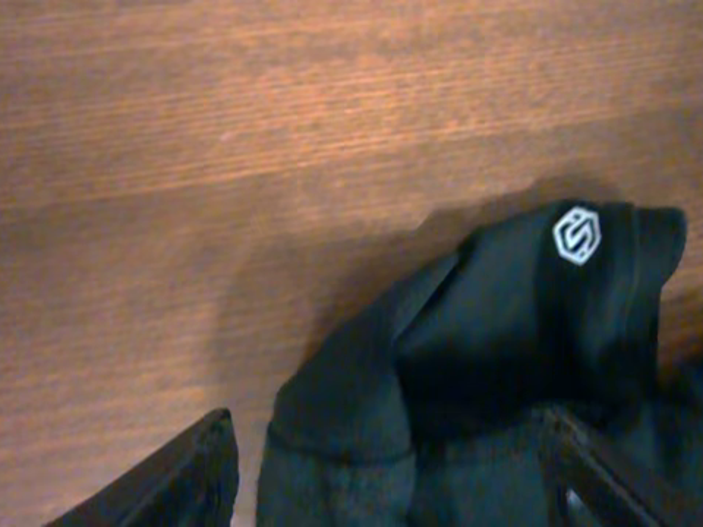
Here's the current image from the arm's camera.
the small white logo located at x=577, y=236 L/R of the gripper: right
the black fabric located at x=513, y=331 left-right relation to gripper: right
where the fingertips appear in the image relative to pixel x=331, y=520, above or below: above
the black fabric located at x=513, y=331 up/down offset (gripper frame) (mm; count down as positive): 23
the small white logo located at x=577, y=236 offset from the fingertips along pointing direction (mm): 80
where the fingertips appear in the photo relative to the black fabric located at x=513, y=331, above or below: below
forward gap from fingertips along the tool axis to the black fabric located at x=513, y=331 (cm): 7
